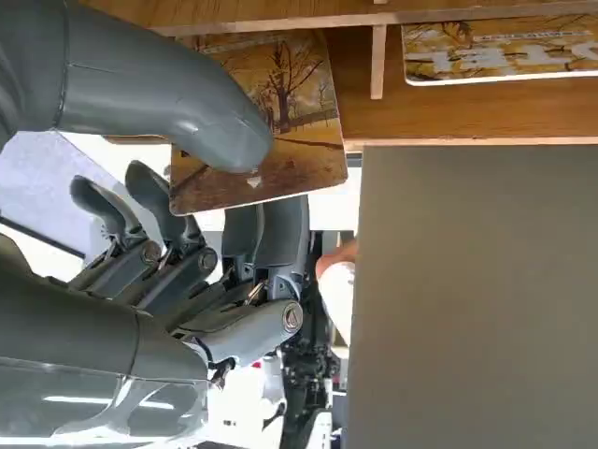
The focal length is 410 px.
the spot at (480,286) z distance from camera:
9.5 inches
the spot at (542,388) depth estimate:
8.1 inches
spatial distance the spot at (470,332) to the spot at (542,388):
1.5 inches
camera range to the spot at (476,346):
8.7 inches
